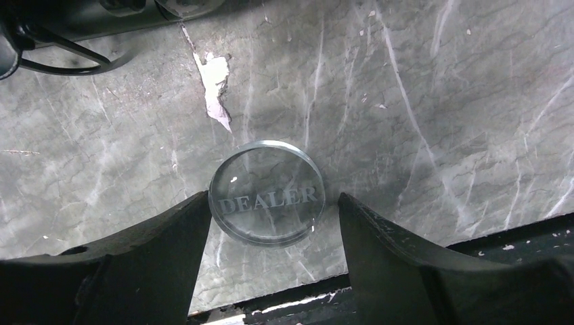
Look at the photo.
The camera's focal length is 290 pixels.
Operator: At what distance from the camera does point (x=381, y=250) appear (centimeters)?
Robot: 9 centimeters
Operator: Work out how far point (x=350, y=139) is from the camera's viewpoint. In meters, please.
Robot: 0.14 meters
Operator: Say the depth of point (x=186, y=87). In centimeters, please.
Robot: 13 centimeters
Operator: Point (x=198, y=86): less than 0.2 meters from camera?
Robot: yep
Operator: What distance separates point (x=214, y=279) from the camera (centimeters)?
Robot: 17 centimeters
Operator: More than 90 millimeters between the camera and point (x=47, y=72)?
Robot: yep
